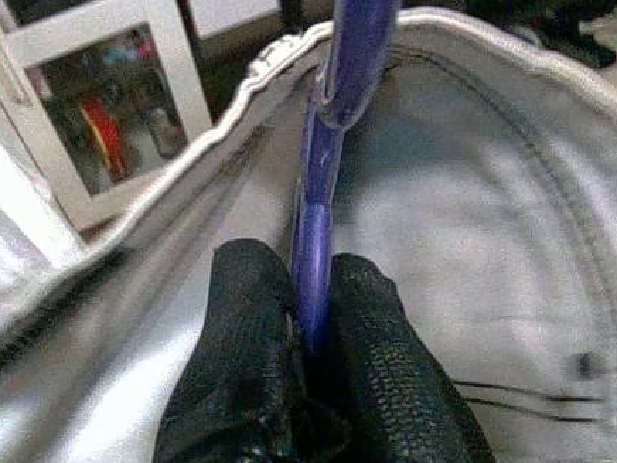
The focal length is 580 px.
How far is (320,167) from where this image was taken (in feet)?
0.283

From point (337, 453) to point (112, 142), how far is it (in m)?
1.052

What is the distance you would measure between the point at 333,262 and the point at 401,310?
0.044 feet

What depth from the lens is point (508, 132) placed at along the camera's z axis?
0.352ft

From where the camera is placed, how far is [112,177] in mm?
1075

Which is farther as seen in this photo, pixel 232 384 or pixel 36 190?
pixel 36 190

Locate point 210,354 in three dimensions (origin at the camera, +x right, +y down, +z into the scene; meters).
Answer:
(-0.012, 0.014, 0.067)

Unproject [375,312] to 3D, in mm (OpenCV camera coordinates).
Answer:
(8, 10, 72)

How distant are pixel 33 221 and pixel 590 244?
13.81 inches

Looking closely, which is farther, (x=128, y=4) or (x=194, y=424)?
(x=128, y=4)

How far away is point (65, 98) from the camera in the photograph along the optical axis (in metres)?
0.944

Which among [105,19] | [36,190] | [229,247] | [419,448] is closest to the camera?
[419,448]

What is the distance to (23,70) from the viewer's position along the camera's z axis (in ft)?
2.855

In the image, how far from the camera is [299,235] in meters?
0.087

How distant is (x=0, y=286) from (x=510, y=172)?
1.289 feet

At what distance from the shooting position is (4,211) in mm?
357

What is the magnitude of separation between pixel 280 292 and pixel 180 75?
3.221 feet

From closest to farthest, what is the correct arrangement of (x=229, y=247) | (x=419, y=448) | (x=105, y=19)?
(x=419, y=448) → (x=229, y=247) → (x=105, y=19)

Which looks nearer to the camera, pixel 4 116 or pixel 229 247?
pixel 229 247

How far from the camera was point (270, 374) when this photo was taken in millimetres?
62

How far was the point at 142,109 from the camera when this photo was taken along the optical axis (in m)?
1.022

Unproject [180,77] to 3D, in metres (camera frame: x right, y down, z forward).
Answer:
(-0.227, -0.273, 0.992)

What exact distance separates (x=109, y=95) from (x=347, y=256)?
3.246 ft
